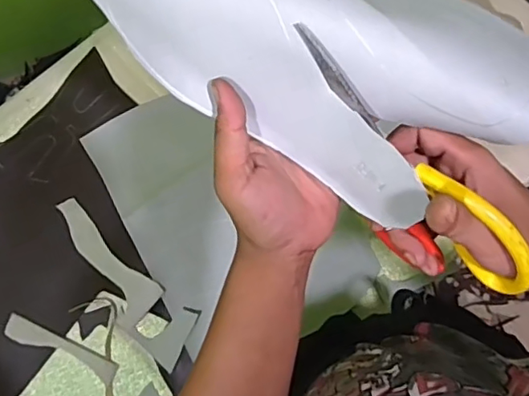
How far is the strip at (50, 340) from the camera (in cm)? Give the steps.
Edge pixels: (7, 322), (115, 374)
Actual size ≈ 16.1 cm
Apparent size = √((115 - 7)² + (374 - 322)²) = 120 px
Focal length ≈ 560 px
Distance = focal length × actual size / apparent size = 560 × 16.1 / 120 = 75.1 cm
